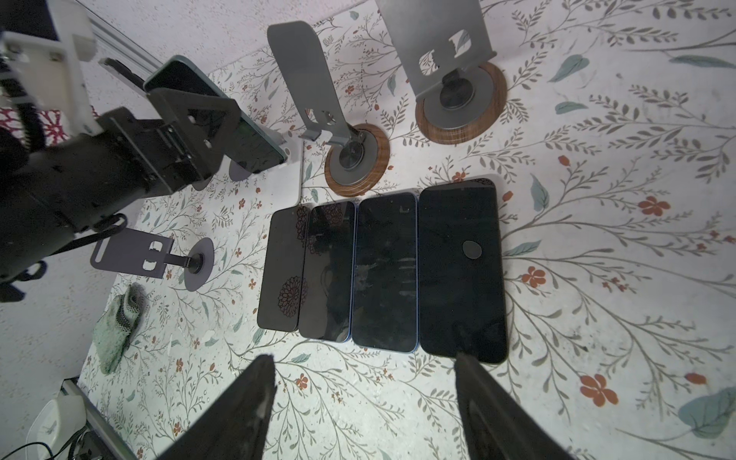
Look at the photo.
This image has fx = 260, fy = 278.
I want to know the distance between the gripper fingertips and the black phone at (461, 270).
~15.8cm
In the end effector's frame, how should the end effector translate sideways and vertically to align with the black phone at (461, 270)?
right 8.7cm and down 4.9cm
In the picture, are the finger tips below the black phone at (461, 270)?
yes
